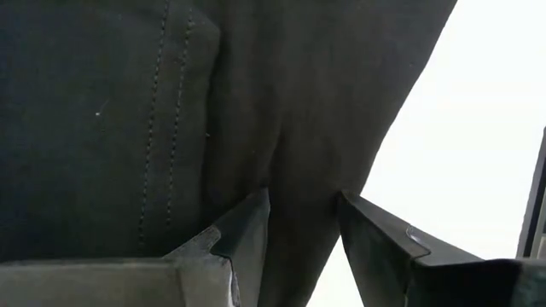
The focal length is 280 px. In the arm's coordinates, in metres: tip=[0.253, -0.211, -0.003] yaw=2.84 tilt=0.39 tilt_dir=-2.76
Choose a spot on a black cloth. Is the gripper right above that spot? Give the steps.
Black cloth: at (300, 184)
Going straight down, the gripper lands at: (300, 204)
Error right in the picture ≈ 0.000 m
Error up in the picture ≈ 0.008 m
Picture right, in the arm's axes = (cos(yaw), sin(yaw)) = (cos(2.84), sin(2.84)) = (-0.955, 0.297)
Picture up, in the arm's axes = (-sin(yaw), cos(yaw)) = (-0.297, -0.955)
Move = error right · picture right + error up · picture up = 0.000 · (-0.955, 0.297) + 0.008 · (-0.297, -0.955) = (-0.002, -0.008) m
Goal = tip + move = (0.253, -0.211) + (-0.002, -0.008) = (0.251, -0.219) m
Distance to move = √((-0.002)² + (-0.008)²) = 0.008 m
Lined up (within 0.02 m)? 0.008 < 0.02, so yes
